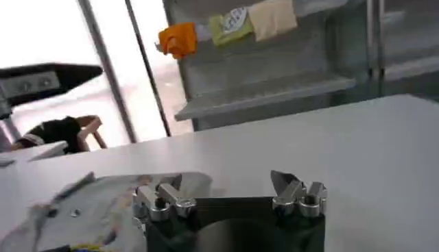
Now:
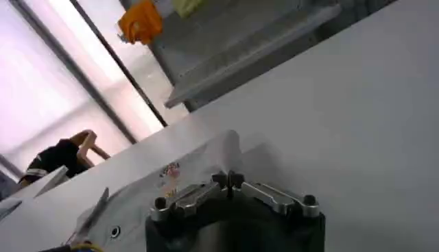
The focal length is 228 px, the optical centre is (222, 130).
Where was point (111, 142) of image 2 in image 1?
[113, 133]
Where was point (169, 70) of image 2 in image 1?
[188, 87]
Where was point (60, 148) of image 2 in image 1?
[64, 124]
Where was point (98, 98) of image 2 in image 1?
[115, 90]
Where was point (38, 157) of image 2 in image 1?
[41, 125]
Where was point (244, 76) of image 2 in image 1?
[254, 114]
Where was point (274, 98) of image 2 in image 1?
[268, 143]
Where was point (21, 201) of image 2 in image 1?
[14, 161]
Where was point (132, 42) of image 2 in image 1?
[165, 53]
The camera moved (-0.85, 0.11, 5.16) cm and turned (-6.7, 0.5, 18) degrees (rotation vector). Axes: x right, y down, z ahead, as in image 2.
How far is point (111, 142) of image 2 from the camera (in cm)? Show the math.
Match in image 1: (113, 133)
Lens distortion: small
Without the rotation = (113, 133) rotated by (6.7, -0.5, -18) degrees = (113, 141)
Disparity in x = 113 - 111 = 2 px, too small to triangulate
Estimated depth ~ 203.1 cm
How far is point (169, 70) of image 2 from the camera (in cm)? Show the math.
Match in image 1: (188, 87)
Lens distortion: small
Without the rotation = (188, 87) rotated by (6.7, -0.5, -18) degrees = (169, 72)
Disparity in y = 72 - 70 = 2 px, too small to triangulate
Estimated depth ~ 145.3 cm
